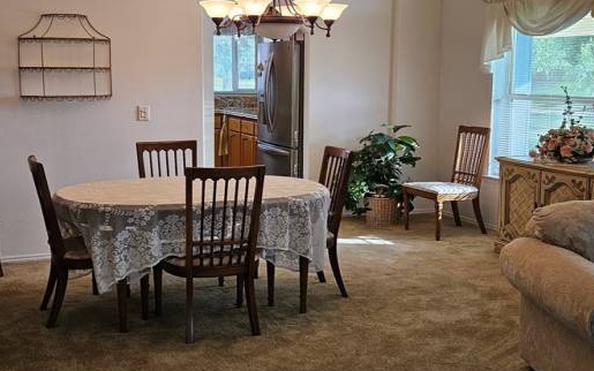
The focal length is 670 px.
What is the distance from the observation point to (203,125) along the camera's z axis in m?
5.41

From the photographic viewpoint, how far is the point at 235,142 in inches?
316

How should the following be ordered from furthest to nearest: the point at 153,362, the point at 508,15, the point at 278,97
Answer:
the point at 278,97, the point at 508,15, the point at 153,362

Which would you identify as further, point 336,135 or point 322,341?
point 336,135

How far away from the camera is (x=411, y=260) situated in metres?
5.03

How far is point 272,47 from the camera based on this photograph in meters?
6.67

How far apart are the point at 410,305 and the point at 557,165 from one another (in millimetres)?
1518

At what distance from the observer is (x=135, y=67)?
5.06 meters

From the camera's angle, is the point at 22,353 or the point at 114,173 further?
the point at 114,173

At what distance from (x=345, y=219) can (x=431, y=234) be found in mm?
932

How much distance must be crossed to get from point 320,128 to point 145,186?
9.07 ft

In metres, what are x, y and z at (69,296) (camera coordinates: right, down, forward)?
(-1.41, 0.69, 4.16)

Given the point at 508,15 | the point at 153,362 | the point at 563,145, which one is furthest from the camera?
the point at 508,15

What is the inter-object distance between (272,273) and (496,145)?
9.79 ft

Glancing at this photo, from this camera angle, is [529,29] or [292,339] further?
[529,29]

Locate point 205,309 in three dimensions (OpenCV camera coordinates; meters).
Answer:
(-0.54, 0.73, 3.98)

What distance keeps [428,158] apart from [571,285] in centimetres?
426

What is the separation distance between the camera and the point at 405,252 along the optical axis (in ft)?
17.3

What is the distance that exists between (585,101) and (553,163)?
0.78 m

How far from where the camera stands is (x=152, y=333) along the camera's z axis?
3.61m

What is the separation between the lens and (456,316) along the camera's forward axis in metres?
3.91

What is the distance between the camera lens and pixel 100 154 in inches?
199

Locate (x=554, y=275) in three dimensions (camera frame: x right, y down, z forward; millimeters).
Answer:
(1030, 361, 2736)
